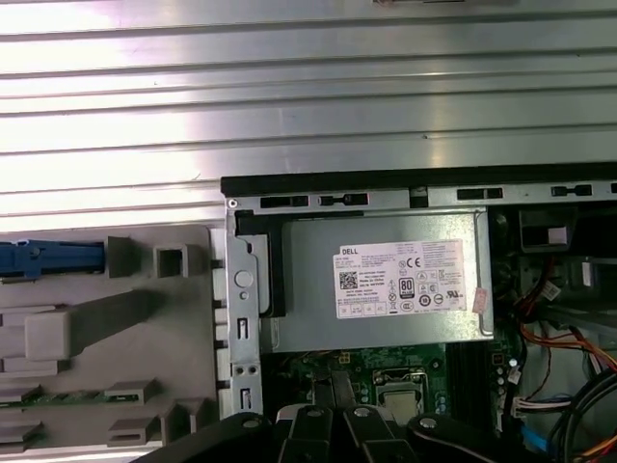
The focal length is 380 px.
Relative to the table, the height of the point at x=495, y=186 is 17 cm.
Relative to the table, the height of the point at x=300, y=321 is 16 cm.
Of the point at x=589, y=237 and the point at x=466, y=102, the point at x=589, y=237 is higher.
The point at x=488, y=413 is 2 cm above the table.
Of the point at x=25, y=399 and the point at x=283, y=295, the point at x=25, y=399 is lower.
